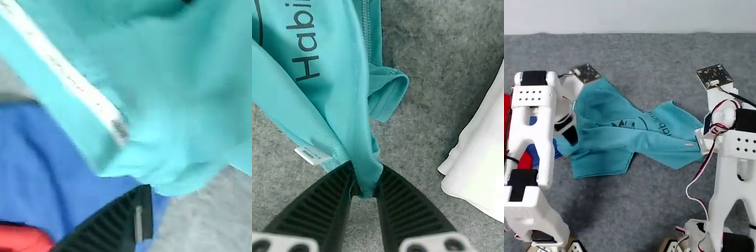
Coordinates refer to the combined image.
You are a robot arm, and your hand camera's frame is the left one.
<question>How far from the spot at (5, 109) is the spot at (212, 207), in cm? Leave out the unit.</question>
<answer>12.8</answer>
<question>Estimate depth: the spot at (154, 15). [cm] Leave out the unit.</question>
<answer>16.9</answer>
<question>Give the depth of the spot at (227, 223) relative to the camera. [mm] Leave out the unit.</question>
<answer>209</answer>
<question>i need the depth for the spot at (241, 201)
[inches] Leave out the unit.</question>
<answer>8.0</answer>
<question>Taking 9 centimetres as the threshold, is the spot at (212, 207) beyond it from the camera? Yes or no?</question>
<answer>yes</answer>
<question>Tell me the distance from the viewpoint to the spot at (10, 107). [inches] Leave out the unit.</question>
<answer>7.4</answer>
